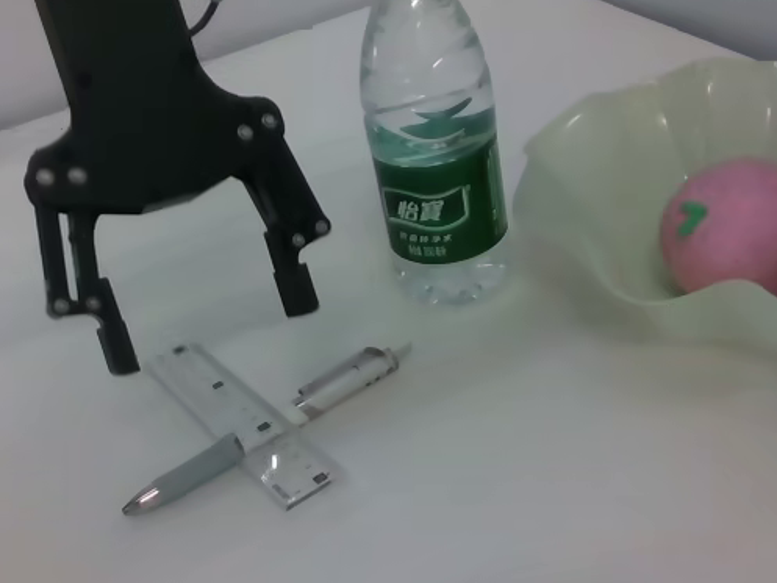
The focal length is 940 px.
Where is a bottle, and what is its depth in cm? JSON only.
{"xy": [433, 166], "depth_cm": 42.1}
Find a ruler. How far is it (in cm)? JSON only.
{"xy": [222, 396], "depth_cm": 44.8}
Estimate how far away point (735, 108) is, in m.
0.491
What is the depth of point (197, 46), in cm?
83.6
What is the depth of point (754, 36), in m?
0.627
